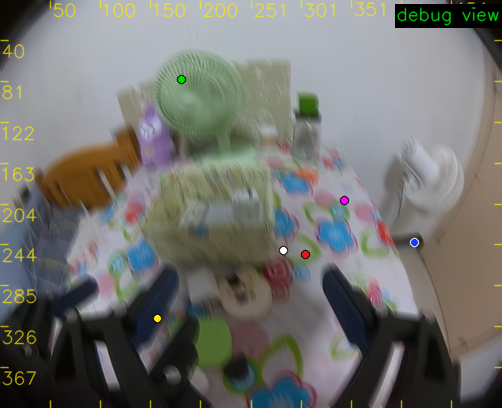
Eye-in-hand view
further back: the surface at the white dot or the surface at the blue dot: surface at the blue dot
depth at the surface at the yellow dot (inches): 3
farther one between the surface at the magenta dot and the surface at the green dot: surface at the magenta dot
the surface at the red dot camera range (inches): 13
